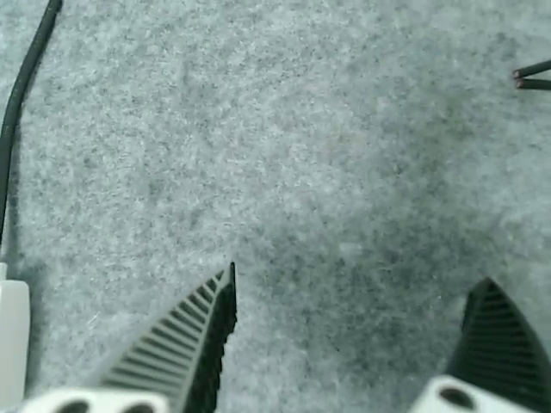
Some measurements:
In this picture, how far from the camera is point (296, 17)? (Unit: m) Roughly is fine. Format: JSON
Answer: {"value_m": 0.18}
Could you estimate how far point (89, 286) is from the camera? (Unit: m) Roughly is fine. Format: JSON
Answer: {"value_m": 0.16}
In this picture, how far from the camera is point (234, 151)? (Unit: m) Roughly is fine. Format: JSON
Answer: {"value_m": 0.17}
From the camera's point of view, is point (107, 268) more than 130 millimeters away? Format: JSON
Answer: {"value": true}
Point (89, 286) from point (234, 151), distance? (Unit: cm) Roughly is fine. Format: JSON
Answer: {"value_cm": 8}
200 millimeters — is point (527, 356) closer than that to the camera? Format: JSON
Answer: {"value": true}
